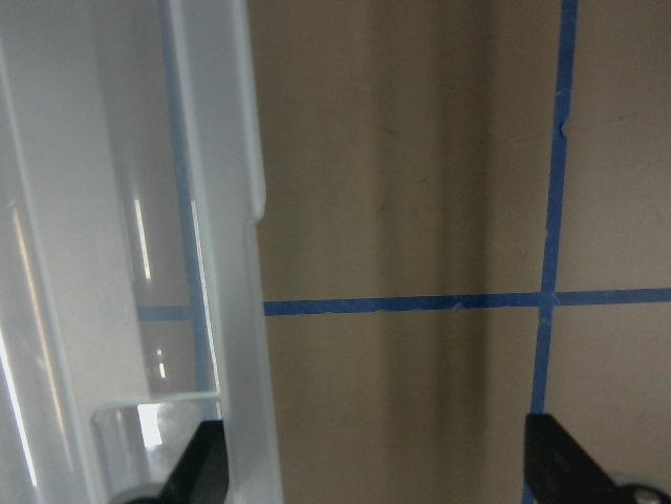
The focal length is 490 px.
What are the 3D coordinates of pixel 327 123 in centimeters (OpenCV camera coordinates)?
(-0.6, -8.0, 30.2)

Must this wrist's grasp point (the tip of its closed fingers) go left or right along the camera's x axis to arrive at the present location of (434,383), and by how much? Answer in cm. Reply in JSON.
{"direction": "right", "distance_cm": 5.7}

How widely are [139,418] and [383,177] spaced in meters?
0.237

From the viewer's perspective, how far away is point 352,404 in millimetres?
349

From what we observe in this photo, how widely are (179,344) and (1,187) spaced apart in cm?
14.8

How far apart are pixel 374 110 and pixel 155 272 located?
17.5 centimetres

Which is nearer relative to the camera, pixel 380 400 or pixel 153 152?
pixel 153 152

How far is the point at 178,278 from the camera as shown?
0.321 m

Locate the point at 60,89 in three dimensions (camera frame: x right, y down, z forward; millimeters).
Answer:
(-165, -97, 290)

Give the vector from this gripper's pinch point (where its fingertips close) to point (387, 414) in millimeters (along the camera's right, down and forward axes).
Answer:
(24, 59, 191)

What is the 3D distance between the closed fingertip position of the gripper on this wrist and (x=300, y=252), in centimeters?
17.4

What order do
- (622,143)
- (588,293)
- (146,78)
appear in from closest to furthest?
1. (146,78)
2. (622,143)
3. (588,293)

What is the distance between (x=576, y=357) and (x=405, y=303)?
13.1 centimetres

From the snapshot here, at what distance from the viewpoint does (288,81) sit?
0.295 meters

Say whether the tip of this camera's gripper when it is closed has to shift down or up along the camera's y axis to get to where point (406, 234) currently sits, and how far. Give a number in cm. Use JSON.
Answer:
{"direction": "up", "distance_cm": 6.9}

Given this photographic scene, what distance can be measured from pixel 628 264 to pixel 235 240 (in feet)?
0.871

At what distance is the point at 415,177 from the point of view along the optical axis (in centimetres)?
31.2

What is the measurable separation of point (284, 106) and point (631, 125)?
0.723 ft

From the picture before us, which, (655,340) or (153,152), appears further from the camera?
(655,340)

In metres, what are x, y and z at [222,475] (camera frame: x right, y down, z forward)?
(-0.032, 0.063, 0.138)

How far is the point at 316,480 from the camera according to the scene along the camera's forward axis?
362mm

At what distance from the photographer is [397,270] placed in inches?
12.85

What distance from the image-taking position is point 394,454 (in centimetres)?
36.0

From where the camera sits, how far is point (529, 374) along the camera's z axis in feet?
1.143

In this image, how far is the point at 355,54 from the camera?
0.962 feet

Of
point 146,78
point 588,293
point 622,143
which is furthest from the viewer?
point 588,293
